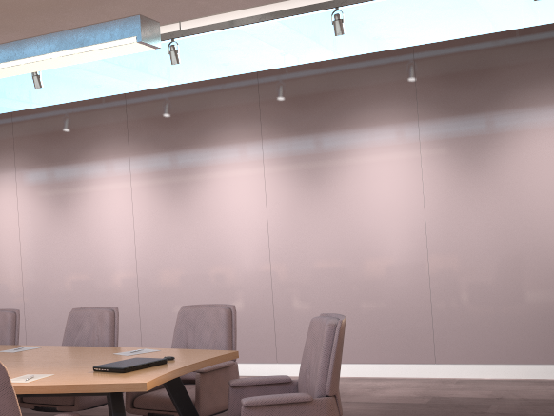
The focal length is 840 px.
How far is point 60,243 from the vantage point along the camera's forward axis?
368 inches

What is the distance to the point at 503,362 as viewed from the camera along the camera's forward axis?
24.8ft

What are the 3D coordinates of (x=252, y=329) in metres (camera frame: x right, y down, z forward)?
(-0.25, 1.23, 8.47)

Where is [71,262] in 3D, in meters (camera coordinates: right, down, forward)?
(-2.30, 0.61, 9.30)

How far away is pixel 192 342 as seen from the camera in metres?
5.54

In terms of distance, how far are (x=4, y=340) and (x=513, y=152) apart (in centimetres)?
457

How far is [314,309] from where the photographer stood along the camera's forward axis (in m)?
8.22

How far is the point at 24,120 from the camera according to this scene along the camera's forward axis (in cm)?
956

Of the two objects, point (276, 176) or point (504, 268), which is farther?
point (276, 176)

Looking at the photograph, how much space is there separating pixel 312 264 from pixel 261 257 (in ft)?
1.79

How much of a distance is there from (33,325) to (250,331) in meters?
2.73

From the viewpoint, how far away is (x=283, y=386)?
14.8 ft

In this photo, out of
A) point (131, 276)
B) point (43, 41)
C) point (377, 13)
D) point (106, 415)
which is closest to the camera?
point (43, 41)

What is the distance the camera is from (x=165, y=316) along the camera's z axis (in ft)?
29.0

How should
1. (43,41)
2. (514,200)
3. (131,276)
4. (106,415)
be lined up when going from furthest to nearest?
(131,276) → (514,200) → (106,415) → (43,41)

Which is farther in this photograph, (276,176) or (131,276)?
(131,276)

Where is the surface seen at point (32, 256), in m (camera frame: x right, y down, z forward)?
(-2.80, 0.56, 9.50)

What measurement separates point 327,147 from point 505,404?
295cm

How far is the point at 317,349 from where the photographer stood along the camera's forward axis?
14.2ft

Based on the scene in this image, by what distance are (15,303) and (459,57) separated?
18.3 feet

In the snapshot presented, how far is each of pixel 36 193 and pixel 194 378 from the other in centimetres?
473

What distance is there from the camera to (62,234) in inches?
368

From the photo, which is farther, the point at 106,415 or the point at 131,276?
the point at 131,276
